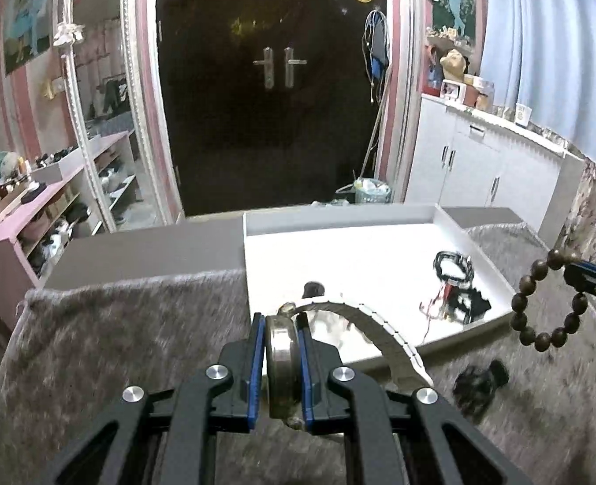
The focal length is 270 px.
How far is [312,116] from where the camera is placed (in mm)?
1669

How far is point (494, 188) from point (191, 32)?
1.819 m

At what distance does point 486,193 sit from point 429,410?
1.366 metres

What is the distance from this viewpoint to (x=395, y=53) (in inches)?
55.03

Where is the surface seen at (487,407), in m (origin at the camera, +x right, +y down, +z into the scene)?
(0.188, 0.155, 0.180)

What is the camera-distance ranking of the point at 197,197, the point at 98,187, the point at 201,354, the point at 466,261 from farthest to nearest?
the point at 197,197 > the point at 98,187 > the point at 466,261 > the point at 201,354

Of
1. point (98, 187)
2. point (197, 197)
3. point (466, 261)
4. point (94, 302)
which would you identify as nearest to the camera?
point (94, 302)

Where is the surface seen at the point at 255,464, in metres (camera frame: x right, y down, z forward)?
(-0.031, 0.174, 0.160)

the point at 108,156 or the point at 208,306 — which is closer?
the point at 208,306

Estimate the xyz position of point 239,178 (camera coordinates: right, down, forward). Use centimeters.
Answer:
(-40.1, -45.0, 183.0)

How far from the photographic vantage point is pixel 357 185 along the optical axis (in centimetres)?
182.0

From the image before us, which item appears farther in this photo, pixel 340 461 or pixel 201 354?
pixel 201 354

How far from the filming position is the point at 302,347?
0.316 feet

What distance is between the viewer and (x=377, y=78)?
1546 millimetres

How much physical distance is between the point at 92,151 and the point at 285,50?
1.319 meters

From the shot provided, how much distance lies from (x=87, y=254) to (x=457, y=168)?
1.549 metres

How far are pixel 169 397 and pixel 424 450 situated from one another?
72 mm

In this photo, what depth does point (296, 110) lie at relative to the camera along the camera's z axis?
1627 millimetres

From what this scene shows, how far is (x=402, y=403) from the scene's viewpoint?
6.6cm

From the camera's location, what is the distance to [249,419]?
6.2 cm

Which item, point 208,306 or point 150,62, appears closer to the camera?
point 208,306

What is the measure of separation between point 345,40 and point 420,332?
1.791 metres

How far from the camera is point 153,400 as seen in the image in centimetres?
6.2
